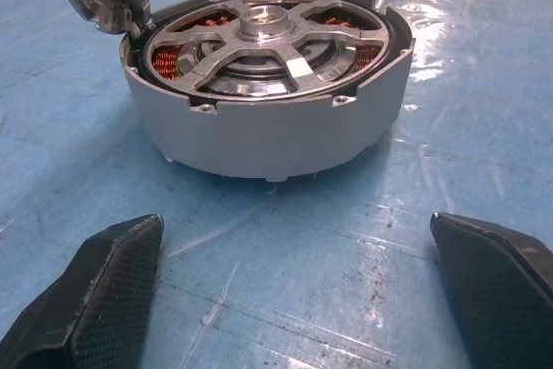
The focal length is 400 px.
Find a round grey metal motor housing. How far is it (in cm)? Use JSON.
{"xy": [272, 137], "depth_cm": 10.1}
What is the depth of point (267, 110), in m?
0.095
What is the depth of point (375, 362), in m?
0.085
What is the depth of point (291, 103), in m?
0.095
